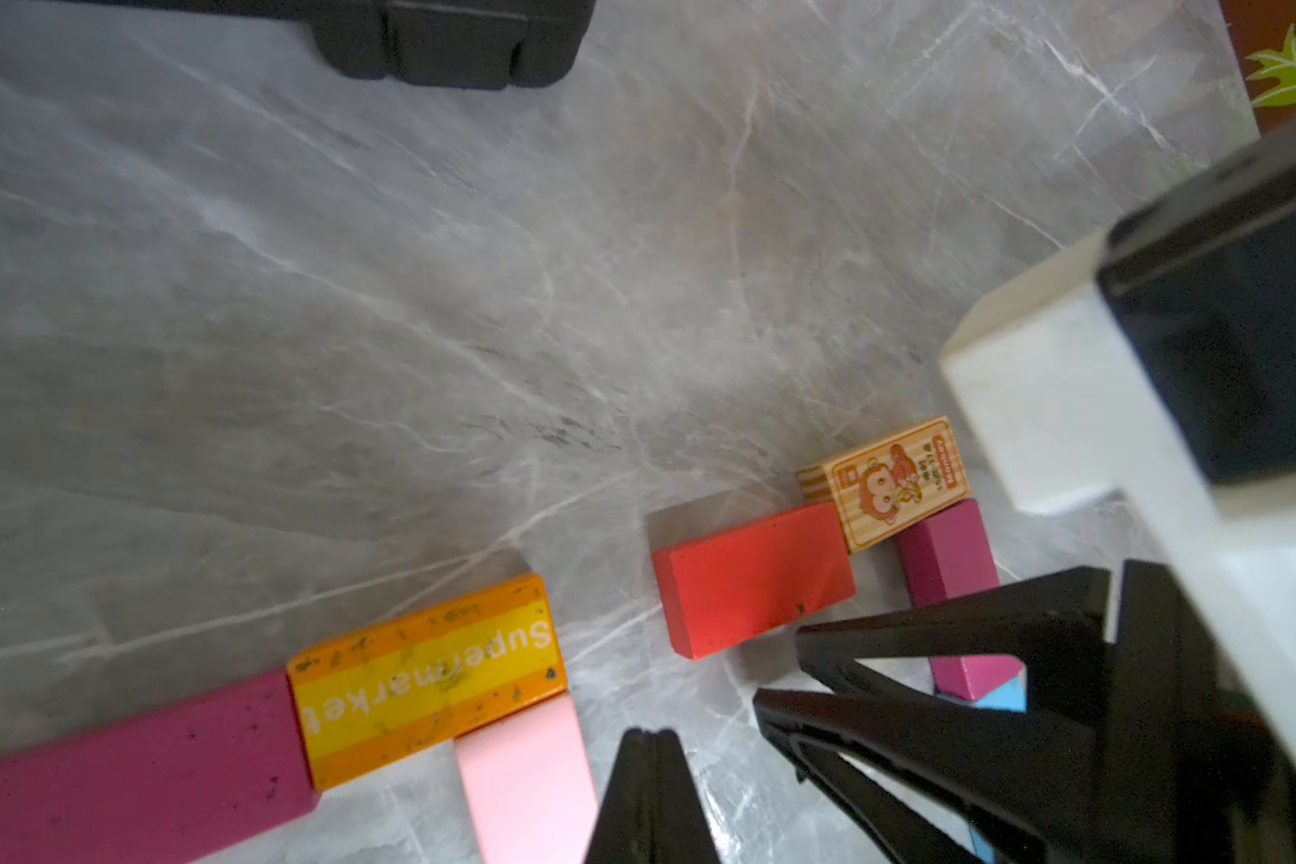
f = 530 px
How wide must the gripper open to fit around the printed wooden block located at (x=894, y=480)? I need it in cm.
Around 2.9cm
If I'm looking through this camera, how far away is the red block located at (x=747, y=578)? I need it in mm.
Around 157mm
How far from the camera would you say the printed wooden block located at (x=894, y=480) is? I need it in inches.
Around 7.1in
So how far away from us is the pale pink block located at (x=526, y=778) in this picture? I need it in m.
Around 0.129m
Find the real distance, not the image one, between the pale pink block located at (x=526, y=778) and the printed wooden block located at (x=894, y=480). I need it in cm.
Around 14.2cm
